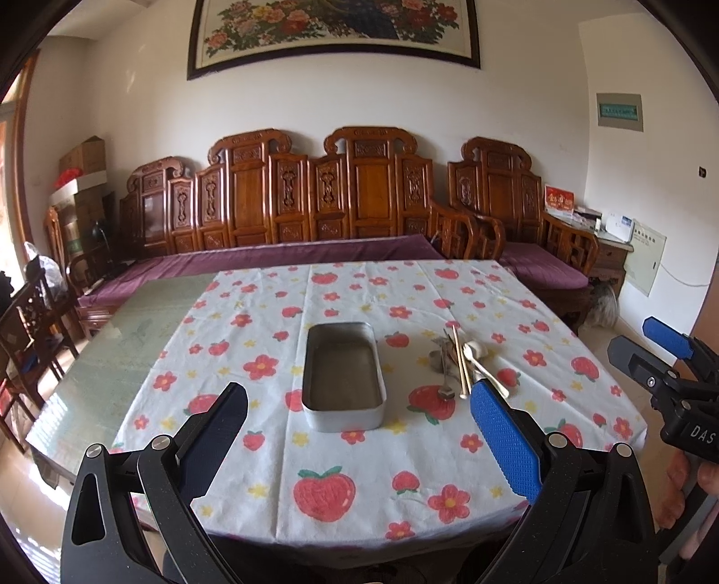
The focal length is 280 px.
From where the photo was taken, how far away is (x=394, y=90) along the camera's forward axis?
1219mm

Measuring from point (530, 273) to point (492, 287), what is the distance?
48.5cm

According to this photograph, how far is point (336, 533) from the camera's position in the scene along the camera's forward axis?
24.4cm

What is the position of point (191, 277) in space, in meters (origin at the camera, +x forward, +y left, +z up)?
(0.863, 0.606, 0.102)

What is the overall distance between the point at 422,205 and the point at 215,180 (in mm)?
1227

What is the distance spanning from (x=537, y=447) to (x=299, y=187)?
1.560 meters

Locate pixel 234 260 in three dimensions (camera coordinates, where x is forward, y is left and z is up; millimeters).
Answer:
(1272, 624, 225)

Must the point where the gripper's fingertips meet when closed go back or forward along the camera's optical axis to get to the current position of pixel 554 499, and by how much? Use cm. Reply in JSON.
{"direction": "back", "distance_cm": 8.9}

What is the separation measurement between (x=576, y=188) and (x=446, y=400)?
211.4 cm

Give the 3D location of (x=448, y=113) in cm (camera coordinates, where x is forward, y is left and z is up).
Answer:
(128.8, -53.3, 114.3)

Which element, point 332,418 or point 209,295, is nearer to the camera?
point 332,418

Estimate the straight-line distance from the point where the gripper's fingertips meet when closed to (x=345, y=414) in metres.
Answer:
0.250

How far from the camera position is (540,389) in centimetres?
42.0

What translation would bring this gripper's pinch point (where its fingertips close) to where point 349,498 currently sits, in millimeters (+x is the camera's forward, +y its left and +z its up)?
(156, 12, -208)

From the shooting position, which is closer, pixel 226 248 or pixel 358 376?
pixel 358 376

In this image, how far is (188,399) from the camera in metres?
0.411

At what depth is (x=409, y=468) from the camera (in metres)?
0.324

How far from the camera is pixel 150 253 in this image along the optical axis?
142.8 cm

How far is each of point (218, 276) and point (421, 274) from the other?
0.676 meters

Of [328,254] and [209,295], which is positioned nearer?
[209,295]

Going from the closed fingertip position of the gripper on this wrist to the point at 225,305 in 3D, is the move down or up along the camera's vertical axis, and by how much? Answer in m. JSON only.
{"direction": "up", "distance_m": 0.035}

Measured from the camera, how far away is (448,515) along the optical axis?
25.7 centimetres

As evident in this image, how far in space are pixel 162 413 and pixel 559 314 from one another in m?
1.557

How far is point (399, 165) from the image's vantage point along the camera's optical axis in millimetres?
1389

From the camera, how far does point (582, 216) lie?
1.404 metres

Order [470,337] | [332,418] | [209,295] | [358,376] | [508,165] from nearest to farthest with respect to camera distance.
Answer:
[332,418]
[358,376]
[470,337]
[209,295]
[508,165]

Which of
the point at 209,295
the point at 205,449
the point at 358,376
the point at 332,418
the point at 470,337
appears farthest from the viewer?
the point at 209,295
